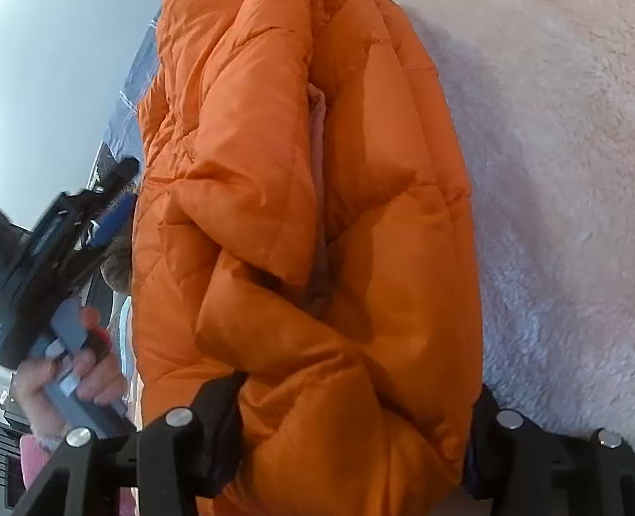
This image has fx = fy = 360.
**does pixel (270, 252) exceed 60mm in distance from the camera**
Yes

**Give the 3D distance separating the jacket at (297, 215) and pixel (369, 187). Report lengths in millimeters. No need to be exact.**
21mm

**Quick one: depth of pixel (293, 500)? Report lengths in millimeters. No need to be exact.**
73mm

**I want to know how far pixel (284, 175) is from pixel (578, 163). Report lengths in millimeters. No need to be exact.**
84mm

**What distance is the jacket at (297, 215) from the camera at? Report lengths in millimeters. No need to be exact.**
89mm

**what is distance between pixel (372, 110) and pixel (270, 252)
Report lengths in millimeters. No need to be exact.**
50mm

